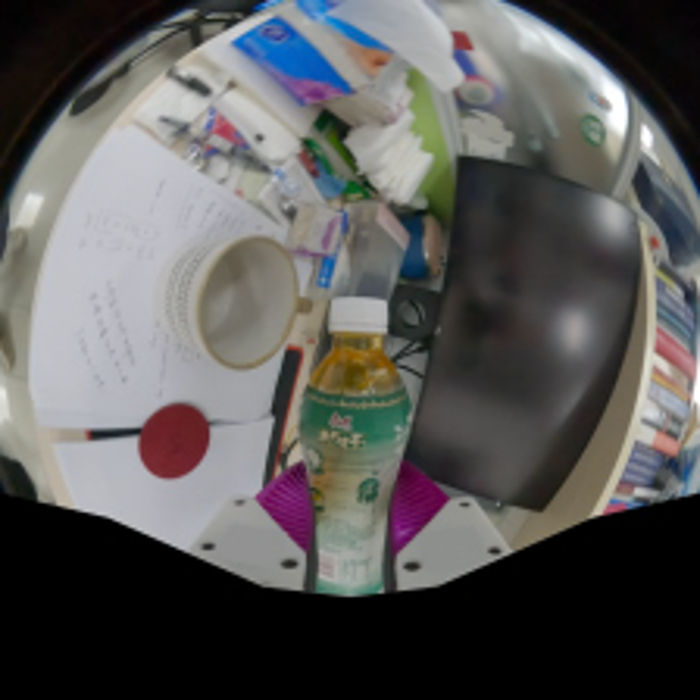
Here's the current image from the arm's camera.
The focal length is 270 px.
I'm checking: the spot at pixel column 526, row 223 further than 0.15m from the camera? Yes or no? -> yes
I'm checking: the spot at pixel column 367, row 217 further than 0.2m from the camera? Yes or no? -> yes
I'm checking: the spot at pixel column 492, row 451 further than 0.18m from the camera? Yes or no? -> yes
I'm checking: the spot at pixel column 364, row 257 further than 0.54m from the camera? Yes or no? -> no
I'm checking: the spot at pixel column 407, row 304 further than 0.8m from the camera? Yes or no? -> no
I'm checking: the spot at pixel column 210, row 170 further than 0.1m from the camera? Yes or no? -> yes
